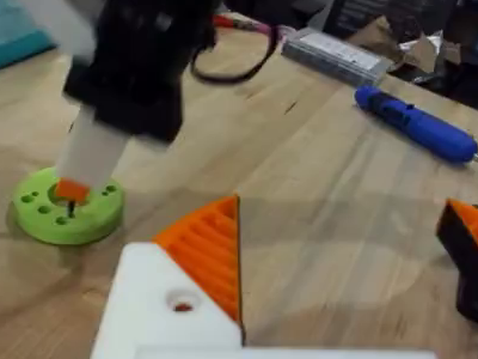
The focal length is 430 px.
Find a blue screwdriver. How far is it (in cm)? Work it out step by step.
Position in the image: (437, 135)
Edges: (414, 141), (428, 114)
Span in pixels = √((428 − 414)² + (141 − 114)²) = 30 px
True span ≈ 4.4 cm
Distance = focal length × true span / span in pixels = 430 × 4.4 / 30 = 63.1 cm
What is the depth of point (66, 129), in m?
0.482
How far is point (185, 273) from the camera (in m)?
0.157
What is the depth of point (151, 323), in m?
0.133
